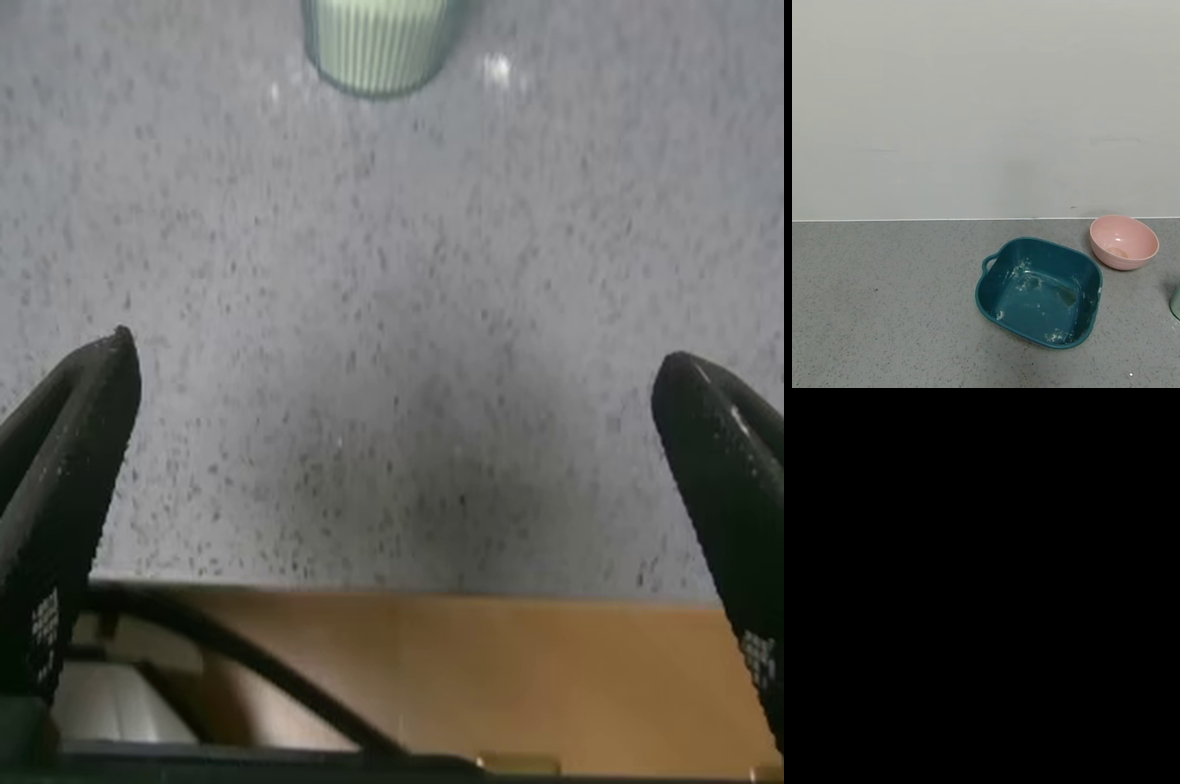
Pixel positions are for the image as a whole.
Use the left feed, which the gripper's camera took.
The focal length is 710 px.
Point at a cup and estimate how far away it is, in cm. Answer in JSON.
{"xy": [386, 40], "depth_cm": 30.4}
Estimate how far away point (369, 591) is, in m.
0.272
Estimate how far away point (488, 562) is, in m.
0.275
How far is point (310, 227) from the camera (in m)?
0.317
